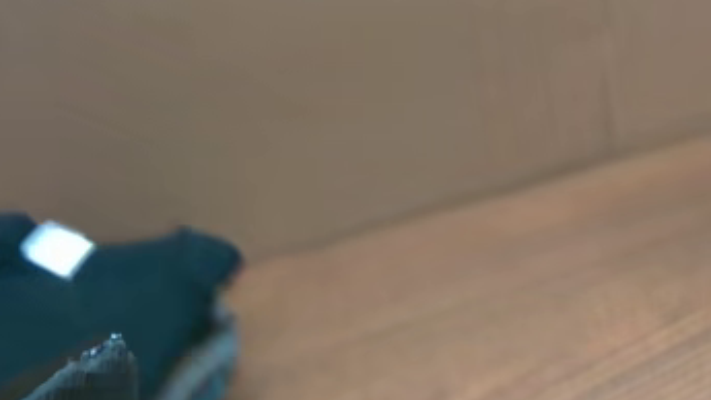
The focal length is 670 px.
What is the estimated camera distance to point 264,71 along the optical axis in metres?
0.598

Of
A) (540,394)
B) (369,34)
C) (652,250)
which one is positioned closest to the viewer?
(540,394)

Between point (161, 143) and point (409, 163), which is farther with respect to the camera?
point (409, 163)

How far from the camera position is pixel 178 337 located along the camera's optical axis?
1.330 ft

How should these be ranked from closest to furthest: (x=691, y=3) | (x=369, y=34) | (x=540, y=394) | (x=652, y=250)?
(x=540, y=394) → (x=652, y=250) → (x=369, y=34) → (x=691, y=3)

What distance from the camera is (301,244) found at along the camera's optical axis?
67.9 cm

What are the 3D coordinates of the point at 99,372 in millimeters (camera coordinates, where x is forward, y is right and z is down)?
(95, -32, 22)

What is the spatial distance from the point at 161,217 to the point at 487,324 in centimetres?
31.2

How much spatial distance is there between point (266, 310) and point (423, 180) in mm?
196

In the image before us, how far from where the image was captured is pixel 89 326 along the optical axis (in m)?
0.410

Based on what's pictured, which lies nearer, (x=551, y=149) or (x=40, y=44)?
(x=40, y=44)

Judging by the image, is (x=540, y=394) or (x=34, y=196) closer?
(x=540, y=394)

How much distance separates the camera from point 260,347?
555 millimetres

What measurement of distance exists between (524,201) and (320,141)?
214mm

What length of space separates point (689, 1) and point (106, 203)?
23.71 inches

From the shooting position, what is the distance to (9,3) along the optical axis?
1.774 feet

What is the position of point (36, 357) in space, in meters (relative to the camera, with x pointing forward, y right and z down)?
(0.392, -0.166, 0.082)

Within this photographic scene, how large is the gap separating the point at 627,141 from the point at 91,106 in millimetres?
528

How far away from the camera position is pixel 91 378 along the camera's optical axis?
93mm

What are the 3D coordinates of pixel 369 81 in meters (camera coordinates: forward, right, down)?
(0.620, 0.015, -0.110)

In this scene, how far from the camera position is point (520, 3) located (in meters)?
0.614

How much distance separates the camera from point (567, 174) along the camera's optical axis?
0.703 metres

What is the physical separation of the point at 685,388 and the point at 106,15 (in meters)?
0.507
